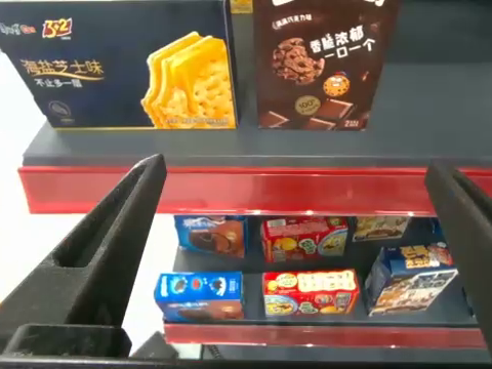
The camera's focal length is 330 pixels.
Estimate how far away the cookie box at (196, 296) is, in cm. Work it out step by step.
Physical size ≈ 13.9 cm
Edges: (155, 297), (242, 296)
Apparent size = √((242 - 155)² + (297 - 296)²) = 87 px
Distance = focal length × physical size / apparent size = 330 × 13.9 / 87 = 52.7 cm
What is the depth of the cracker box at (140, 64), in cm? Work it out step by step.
Physical size ≈ 16.9 cm
Edges: (13, 64), (231, 64)
Apparent size = 231 - 13 = 218 px
Distance = focal length × physical size / apparent size = 330 × 16.9 / 218 = 25.6 cm
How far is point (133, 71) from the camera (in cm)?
25.7
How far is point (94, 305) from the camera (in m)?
0.076
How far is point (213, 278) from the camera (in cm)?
55.0
